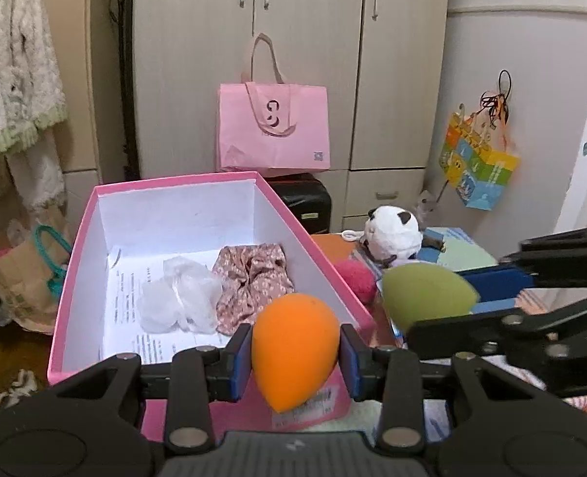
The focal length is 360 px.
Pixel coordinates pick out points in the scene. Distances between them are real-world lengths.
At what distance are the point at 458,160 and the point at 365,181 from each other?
38.3 centimetres

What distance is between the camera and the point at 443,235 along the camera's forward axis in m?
0.578

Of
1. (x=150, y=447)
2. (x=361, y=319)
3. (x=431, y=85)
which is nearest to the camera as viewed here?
(x=150, y=447)

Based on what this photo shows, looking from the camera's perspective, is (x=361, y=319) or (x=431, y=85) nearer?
(x=361, y=319)

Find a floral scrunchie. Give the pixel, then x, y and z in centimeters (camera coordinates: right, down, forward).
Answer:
(252, 278), at (-4.3, 4.2, 37.9)

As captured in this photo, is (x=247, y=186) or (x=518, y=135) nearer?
(x=247, y=186)

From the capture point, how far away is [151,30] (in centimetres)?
85.4

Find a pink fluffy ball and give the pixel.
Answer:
(357, 278)

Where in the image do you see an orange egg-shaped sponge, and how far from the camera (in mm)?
(293, 346), 135 mm

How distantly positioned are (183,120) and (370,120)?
0.625m

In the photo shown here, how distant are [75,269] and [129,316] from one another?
10.9 cm

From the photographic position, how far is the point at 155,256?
0.446 m

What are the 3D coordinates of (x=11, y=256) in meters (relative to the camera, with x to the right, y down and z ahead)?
(-0.785, 0.044, 0.785)

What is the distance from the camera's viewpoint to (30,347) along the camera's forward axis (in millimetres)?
1030

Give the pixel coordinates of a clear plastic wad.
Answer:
[182,295]

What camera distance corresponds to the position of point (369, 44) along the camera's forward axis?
1054 mm

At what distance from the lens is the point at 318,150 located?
1029mm

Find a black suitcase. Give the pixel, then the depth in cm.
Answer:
[303, 198], 101.9 cm

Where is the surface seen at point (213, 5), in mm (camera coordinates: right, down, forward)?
(-229, -671, 870)

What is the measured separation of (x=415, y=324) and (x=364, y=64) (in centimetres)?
113.8

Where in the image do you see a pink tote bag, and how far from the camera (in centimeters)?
[274,125], 99.5 centimeters

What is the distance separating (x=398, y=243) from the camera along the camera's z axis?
45.9 cm

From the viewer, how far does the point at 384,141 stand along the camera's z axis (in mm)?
1253
